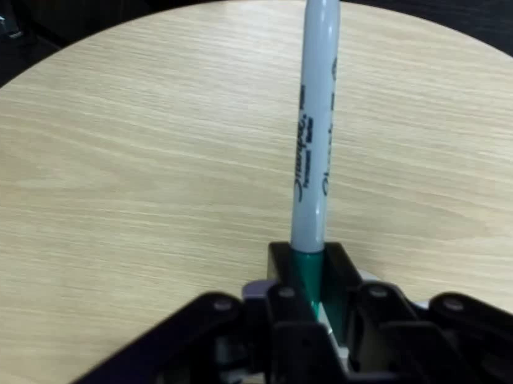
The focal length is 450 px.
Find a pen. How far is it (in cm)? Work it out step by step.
Pixel: (310, 251)
Edges: (296, 155), (330, 157)
Size in the image = sqrt((330 - 296)**2 + (157 - 155)**2) = 34 px
Real size ~ 1.1 cm
Depth = focal length * real size / size in the image = 450 * 1.1 / 34 = 14.6 cm
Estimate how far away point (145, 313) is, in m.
0.466
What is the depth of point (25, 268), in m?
0.462
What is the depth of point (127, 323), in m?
0.470
